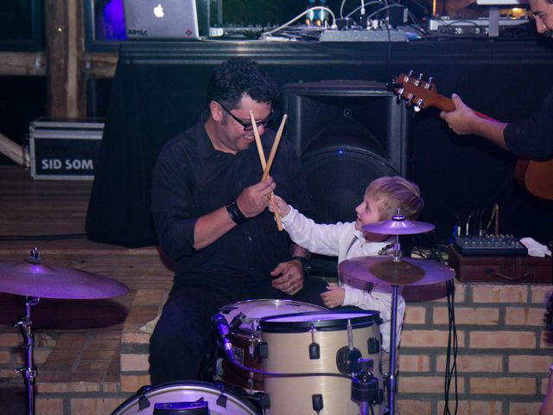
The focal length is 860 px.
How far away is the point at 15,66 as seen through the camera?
21.3 ft

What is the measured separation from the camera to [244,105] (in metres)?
3.12

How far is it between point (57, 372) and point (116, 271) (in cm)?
77

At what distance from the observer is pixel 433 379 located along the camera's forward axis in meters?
3.55

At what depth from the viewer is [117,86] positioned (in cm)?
396

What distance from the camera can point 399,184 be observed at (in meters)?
3.05

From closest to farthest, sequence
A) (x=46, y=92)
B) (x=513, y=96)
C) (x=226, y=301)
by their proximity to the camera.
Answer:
(x=226, y=301)
(x=513, y=96)
(x=46, y=92)

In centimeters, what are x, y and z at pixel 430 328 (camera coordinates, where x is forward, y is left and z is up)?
(353, -63, -50)

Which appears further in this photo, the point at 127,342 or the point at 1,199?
the point at 1,199

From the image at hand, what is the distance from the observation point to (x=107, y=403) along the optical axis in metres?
3.36

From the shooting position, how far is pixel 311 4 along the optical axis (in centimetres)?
607

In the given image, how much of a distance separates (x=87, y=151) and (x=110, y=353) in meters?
2.56

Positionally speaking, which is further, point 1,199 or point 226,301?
point 1,199

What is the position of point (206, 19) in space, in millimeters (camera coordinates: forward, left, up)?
(4289, 351, 936)

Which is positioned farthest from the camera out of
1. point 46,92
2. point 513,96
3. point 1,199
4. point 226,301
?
point 46,92

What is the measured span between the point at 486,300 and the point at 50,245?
2.06 meters

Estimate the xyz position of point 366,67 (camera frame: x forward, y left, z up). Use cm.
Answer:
(393, -41, 64)

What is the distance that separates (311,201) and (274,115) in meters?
0.41

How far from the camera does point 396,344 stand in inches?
111

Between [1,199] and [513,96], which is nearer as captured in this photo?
[513,96]

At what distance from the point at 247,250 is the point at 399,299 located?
0.59 m

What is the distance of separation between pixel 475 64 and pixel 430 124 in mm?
330

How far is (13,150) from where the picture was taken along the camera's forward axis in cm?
643
